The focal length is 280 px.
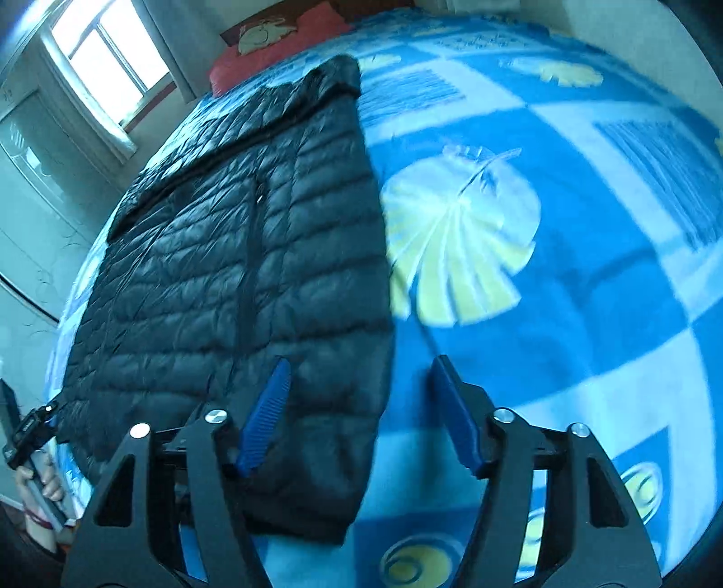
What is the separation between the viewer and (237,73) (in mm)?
975

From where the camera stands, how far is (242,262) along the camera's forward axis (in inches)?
7.31

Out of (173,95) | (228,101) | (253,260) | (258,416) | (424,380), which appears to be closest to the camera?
(258,416)

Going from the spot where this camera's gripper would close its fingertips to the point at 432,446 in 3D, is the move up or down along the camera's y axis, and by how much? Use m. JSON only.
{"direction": "down", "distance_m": 0.028}

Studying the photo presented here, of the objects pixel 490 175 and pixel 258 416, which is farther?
pixel 490 175

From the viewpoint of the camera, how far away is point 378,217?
0.553 ft

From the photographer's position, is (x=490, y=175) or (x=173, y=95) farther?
(x=173, y=95)

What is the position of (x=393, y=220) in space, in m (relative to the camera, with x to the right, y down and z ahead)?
(0.019, -0.045, 0.166)

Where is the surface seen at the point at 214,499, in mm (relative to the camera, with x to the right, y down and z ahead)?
(-32, 45, 42)

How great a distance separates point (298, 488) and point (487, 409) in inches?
3.49

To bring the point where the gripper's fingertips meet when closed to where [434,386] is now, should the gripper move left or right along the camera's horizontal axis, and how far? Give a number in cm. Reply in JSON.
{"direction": "right", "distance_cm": 3.0}

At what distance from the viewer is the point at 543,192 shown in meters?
0.133

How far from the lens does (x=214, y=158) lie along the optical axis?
313 millimetres

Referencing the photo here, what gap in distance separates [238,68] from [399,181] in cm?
148.4

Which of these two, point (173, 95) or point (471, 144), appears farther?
point (173, 95)

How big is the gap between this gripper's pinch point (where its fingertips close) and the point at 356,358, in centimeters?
0.8

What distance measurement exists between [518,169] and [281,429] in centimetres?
20.3

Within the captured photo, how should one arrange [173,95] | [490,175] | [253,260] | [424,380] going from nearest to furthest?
1. [424,380]
2. [490,175]
3. [253,260]
4. [173,95]

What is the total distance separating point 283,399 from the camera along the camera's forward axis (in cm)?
10.7

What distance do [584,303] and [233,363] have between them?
0.190 meters

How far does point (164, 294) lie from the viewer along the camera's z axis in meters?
0.193

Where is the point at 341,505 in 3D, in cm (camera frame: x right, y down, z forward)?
(-0.9, 9.2, 9.6)

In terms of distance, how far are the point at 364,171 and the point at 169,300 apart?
0.610 feet

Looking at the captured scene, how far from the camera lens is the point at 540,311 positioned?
0.365 ft

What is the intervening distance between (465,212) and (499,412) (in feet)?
0.379

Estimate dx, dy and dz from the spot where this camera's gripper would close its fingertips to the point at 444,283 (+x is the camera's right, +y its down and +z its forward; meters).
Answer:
(0.040, -0.042, 0.007)

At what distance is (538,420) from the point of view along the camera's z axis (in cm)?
9.1
